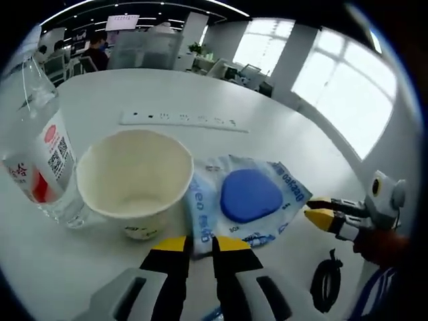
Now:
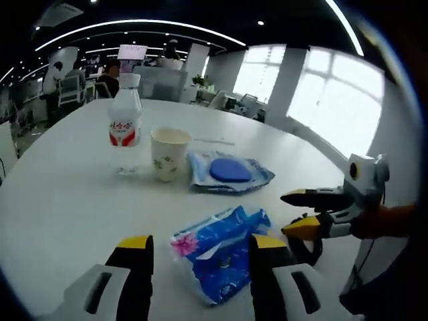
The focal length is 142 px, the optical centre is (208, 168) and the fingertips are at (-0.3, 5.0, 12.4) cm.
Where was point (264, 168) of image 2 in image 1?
[297, 181]
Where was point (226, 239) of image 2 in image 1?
out of view
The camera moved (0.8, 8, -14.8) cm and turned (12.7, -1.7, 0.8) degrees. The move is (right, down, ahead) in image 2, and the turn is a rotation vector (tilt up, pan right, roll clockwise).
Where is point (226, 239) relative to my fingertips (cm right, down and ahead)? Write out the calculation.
Match in image 1: out of view, so can't triangulate
Estimated depth ~ 13.5 cm
Right of the camera ~ 1.8 cm
Down from the camera ~ 7.4 cm
From the fingertips = (right, down, depth) - fingertips = (1.8, 7.4, 13.5) - (-0.3, 5.0, 12.4) = (2.1, 2.4, 1.1) cm
Between the fingers? no
